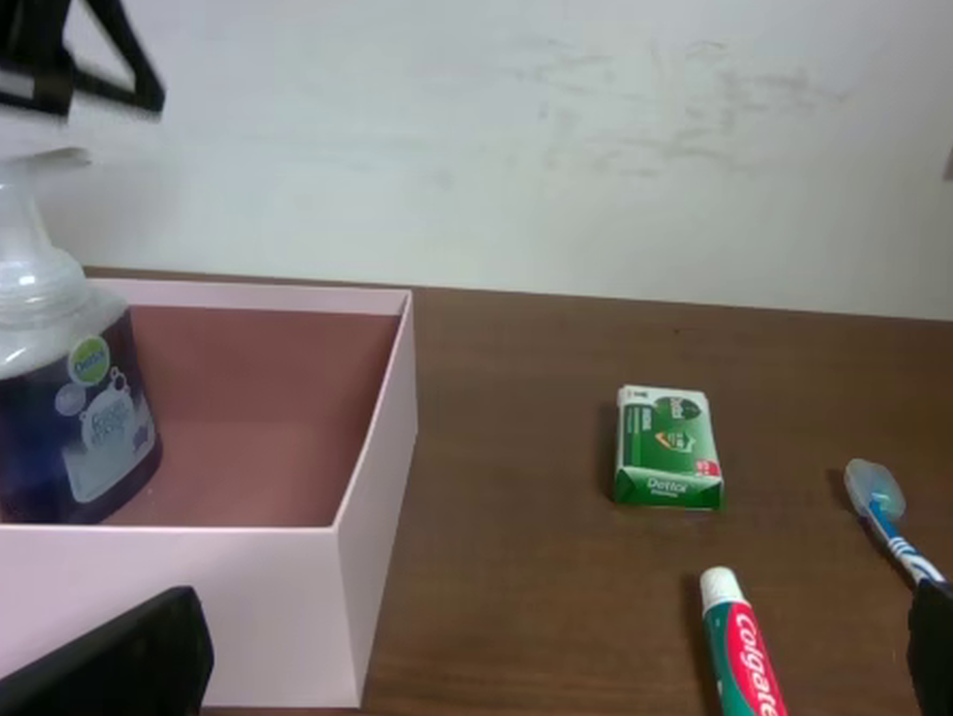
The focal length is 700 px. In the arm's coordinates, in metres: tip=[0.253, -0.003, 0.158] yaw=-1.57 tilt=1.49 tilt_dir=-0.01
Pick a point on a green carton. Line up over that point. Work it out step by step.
Green carton: at (669, 476)
Where the gripper would land: below the picture
Gap right in the picture ~ 0.075 m
Gap up in the picture ~ 0.227 m
Picture right, in the arm's axes = (cos(yaw), sin(yaw)) = (cos(-1.57), sin(-1.57)) = (0.001, -1.000)
Picture up, in the arm's axes = (-sin(yaw), cos(yaw)) = (1.000, 0.001)
Move = gap right * picture right + gap up * picture up = 0.075 * (0.001, -1.000) + 0.227 * (1.000, 0.001) = (0.227, -0.075) m
New position = tip + move = (0.253, -0.003) + (0.227, -0.075) = (0.480, -0.078) m
Distance to move = sqrt(0.227**2 + (-0.075)**2) = 0.239 m
Lined up before moving (within 0.02 m)? 0.239 >= 0.02, so no
